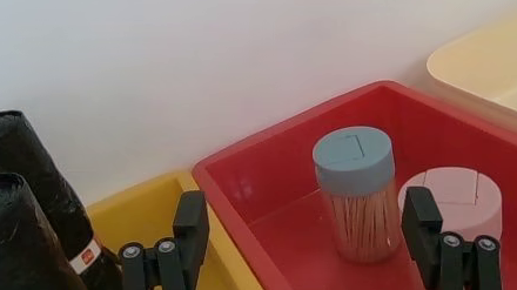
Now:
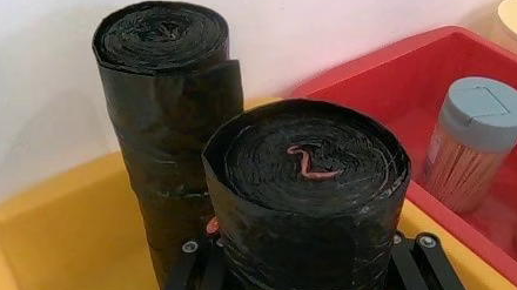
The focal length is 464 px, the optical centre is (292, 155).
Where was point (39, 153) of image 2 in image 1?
out of view
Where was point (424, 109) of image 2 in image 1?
hidden
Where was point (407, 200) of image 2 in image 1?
[236, 249]
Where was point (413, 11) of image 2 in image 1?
[322, 76]
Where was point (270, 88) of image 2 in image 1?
[176, 165]
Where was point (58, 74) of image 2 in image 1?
out of view
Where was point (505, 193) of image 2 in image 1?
hidden
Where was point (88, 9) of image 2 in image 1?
out of view
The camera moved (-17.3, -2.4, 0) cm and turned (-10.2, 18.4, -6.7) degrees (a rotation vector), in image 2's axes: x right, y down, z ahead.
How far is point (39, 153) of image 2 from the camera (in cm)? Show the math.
Match in image 1: out of view, so can't triangulate
Estimated depth ≈ 21.8 cm
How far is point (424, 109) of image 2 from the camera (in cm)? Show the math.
Match in image 1: hidden, so can't triangulate
Estimated depth ≈ 40.4 cm
